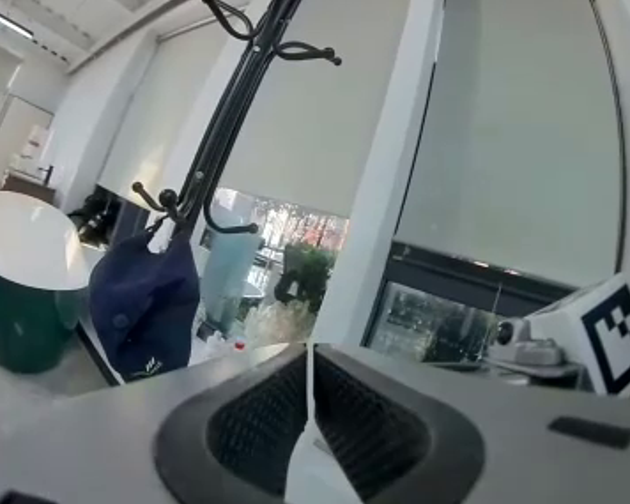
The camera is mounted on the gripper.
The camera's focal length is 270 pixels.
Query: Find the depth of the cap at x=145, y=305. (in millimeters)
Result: 278 mm.
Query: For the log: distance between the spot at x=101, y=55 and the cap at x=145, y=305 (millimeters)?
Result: 4487 mm.
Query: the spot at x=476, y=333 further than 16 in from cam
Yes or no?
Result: Yes.
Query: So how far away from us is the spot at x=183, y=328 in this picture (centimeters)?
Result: 33.7 cm.
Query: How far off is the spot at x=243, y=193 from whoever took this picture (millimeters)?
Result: 1170 mm.
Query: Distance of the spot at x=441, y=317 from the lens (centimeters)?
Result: 89.1 cm.
